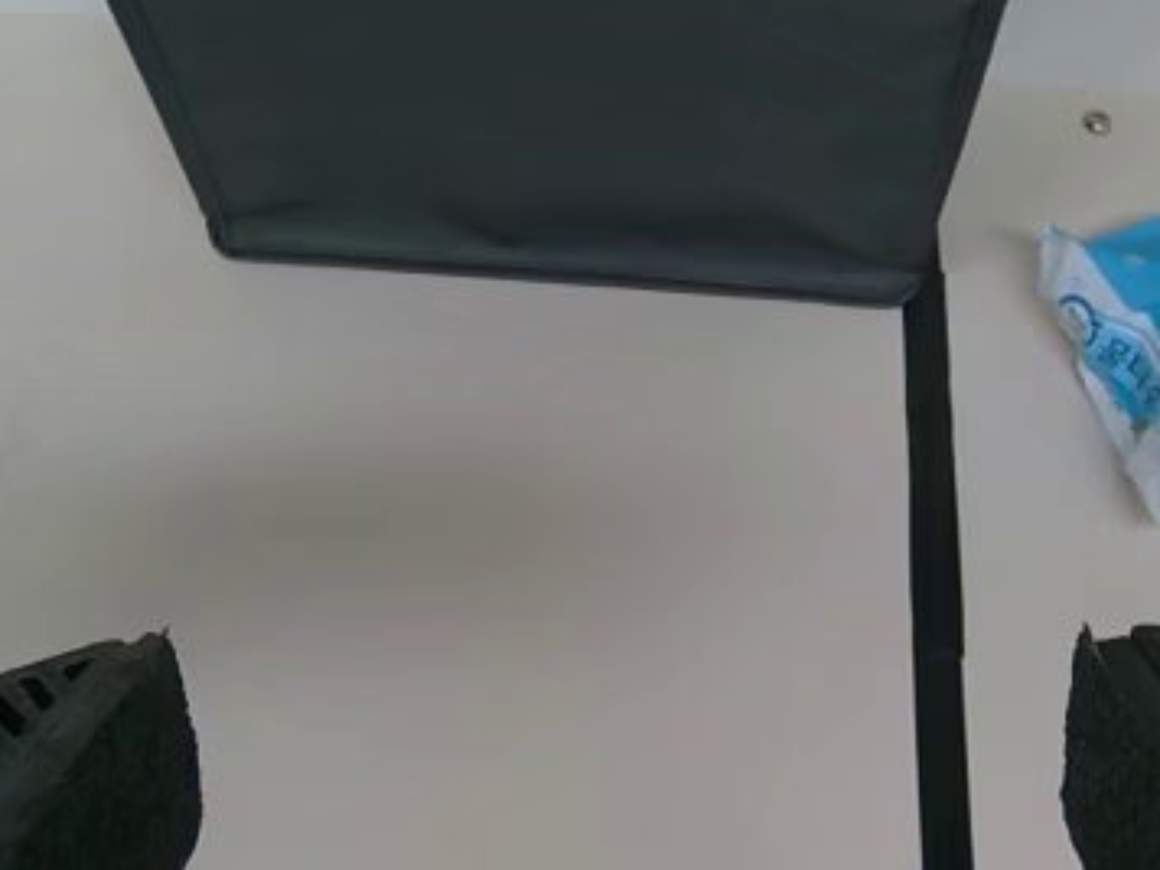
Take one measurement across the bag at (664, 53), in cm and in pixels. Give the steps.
Actual span ≈ 29.1 cm
Endpoints: (135, 53), (985, 53)
Span in pixels = 985 − 135 = 850 px
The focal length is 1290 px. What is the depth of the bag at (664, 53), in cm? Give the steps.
Depth = focal length × actual span / span in pixels = 1290 × 29.1 / 850 = 44.2 cm
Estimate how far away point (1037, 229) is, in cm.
56.2
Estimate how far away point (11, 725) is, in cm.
9.8
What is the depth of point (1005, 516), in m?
0.499
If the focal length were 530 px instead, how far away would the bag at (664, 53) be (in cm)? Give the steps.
Depth = focal length × actual span / span in pixels = 530 × 29.1 / 850 = 18.1 cm
